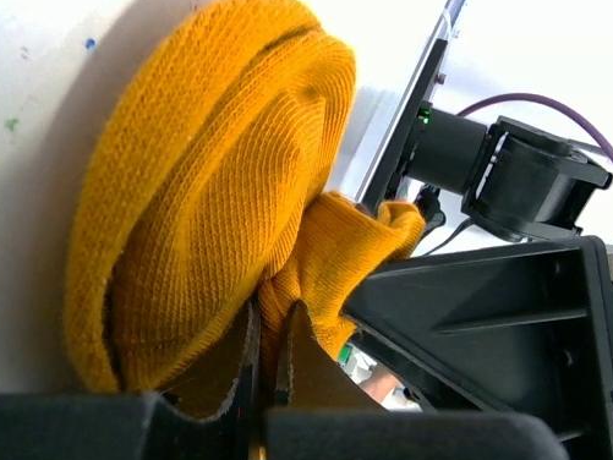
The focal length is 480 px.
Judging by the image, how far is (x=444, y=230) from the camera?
884mm

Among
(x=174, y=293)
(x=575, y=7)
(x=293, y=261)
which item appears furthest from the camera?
(x=575, y=7)

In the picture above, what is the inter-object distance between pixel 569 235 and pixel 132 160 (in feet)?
1.284

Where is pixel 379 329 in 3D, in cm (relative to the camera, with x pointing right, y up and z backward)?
(2.3, -3.2, -15.1)

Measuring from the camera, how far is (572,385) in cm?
16.0

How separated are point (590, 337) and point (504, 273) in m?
0.033

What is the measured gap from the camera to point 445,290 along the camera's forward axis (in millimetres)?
155

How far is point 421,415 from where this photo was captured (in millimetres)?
33

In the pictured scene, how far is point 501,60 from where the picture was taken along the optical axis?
67.6cm

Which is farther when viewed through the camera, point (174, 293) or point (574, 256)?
point (574, 256)

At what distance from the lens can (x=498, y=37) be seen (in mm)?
649

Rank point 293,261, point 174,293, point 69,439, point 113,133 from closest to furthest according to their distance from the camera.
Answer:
point 69,439 < point 113,133 < point 174,293 < point 293,261

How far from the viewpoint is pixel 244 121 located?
101 mm

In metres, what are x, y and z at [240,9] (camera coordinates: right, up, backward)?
(-0.012, 0.039, -0.085)

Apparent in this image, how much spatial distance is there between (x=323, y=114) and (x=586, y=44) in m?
0.639

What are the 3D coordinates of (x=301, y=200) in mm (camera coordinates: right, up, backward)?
(-1, 8, -136)

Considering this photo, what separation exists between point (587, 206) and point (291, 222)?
32.5cm

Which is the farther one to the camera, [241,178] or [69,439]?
[241,178]

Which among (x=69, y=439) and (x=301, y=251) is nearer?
(x=69, y=439)

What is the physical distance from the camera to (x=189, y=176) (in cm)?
9.4

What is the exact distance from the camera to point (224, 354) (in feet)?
0.319

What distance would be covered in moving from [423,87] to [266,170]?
0.334 metres

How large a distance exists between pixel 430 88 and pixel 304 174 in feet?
1.129
